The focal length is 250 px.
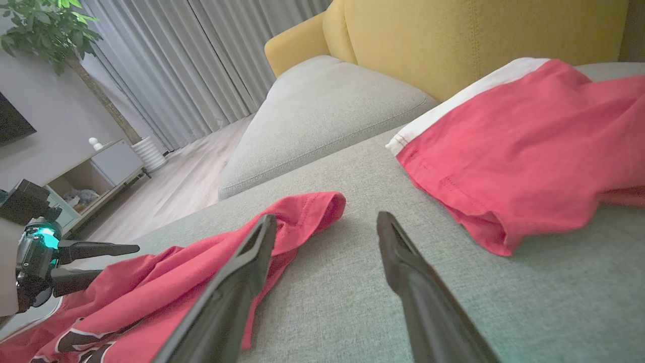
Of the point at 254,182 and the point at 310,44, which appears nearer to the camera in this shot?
the point at 254,182

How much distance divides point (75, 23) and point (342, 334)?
11.860 ft

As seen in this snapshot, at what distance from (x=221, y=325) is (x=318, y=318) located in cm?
10.2

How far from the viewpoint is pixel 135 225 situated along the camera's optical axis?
1.683 metres

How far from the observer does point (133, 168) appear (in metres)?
2.509

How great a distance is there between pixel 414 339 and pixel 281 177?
333 millimetres

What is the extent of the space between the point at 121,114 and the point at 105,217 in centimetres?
129.3

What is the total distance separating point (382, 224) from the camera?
97 mm

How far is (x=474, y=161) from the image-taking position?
17.7 cm

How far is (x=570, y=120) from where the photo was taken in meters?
0.149

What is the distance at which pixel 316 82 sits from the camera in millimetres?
996

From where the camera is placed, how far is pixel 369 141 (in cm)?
36.7

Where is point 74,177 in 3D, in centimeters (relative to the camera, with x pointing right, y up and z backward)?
(-225.2, 21.7, -216.8)

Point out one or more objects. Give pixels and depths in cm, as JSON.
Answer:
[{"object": "yellow backrest", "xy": [478, 35], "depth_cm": 40.5}]

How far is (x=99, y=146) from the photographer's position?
95.55 inches

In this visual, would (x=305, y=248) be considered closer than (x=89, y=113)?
Yes

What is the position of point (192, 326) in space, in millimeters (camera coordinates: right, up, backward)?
(-33, -31, -62)
